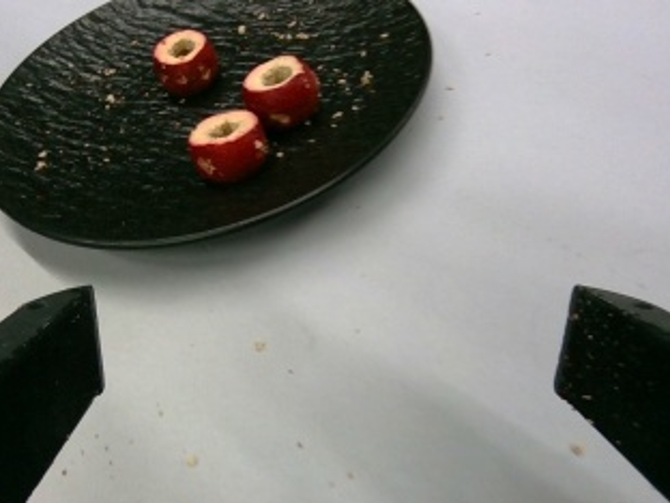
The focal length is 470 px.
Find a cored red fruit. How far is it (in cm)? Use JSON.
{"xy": [185, 61], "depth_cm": 21.1}
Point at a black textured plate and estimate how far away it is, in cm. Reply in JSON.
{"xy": [86, 173], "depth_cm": 19.9}
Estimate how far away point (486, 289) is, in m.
0.151
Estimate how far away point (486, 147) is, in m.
0.188
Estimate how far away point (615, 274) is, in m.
0.147
